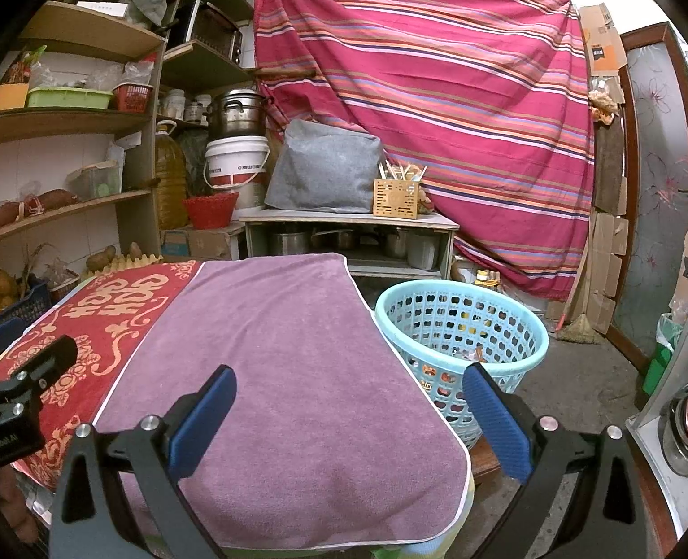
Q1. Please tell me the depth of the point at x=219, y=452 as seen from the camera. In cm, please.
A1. Looks like 16.9 centimetres.

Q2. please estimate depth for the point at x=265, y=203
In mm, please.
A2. 1163 millimetres, roughly.

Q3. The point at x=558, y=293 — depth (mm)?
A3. Roughly 1265 millimetres from the viewpoint.

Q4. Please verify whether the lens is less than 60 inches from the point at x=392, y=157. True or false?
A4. true

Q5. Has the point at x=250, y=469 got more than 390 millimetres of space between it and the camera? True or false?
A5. false

